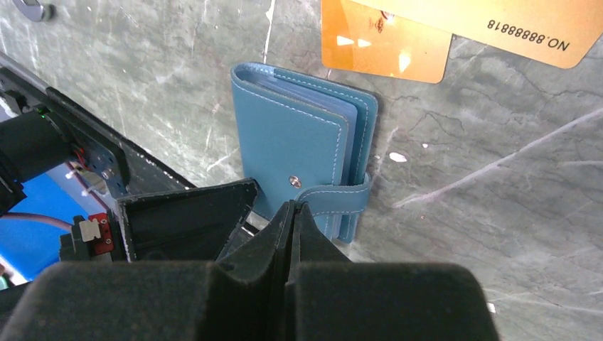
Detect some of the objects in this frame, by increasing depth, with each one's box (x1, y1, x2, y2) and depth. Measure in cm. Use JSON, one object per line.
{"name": "orange card", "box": [353, 0, 603, 68], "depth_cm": 9.7}
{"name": "orange card", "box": [321, 0, 452, 83], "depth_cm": 13.0}
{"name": "blue leather card holder", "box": [231, 63, 378, 243], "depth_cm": 14.9}

